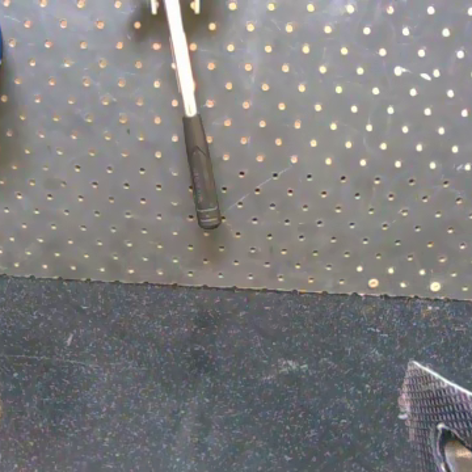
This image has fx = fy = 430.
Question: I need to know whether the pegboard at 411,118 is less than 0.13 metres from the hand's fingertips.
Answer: no

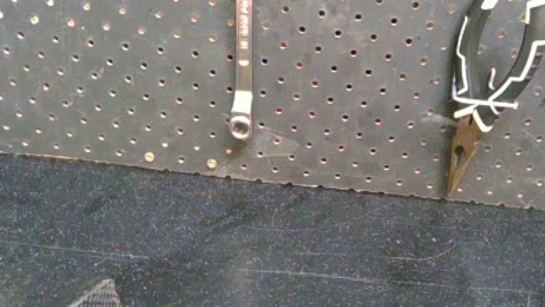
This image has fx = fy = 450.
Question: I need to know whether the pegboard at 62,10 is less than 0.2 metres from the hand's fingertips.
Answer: no

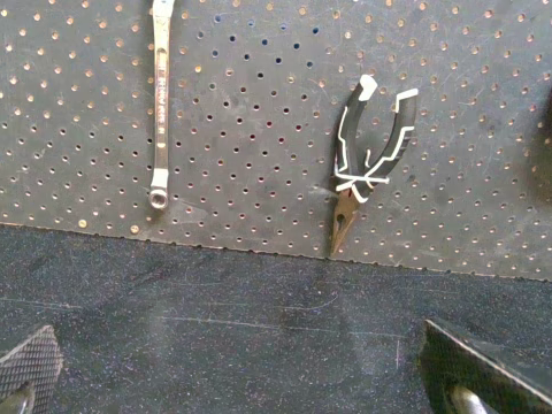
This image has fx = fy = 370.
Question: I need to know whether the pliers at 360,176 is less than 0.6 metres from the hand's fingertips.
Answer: yes

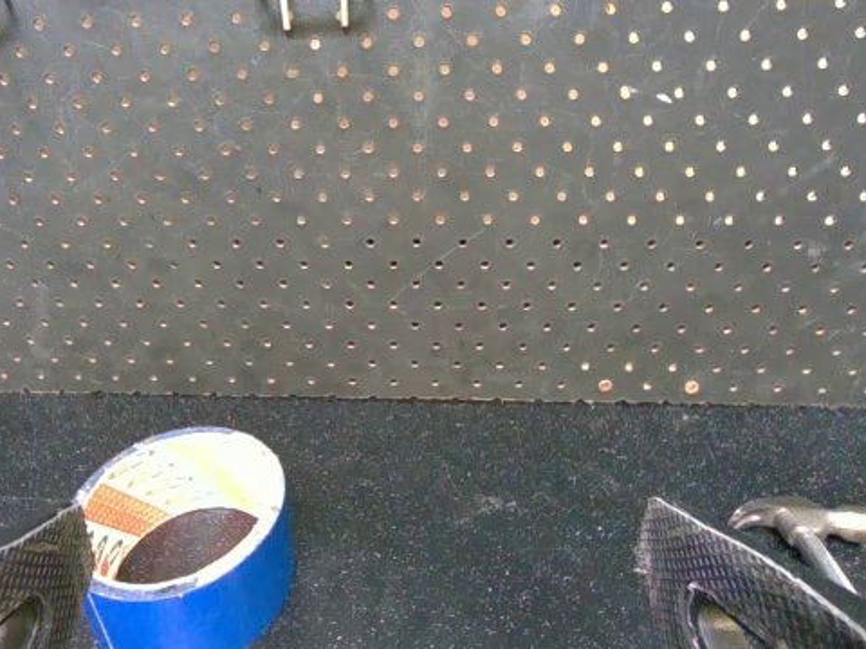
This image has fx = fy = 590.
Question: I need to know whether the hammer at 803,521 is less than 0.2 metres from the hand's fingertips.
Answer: no

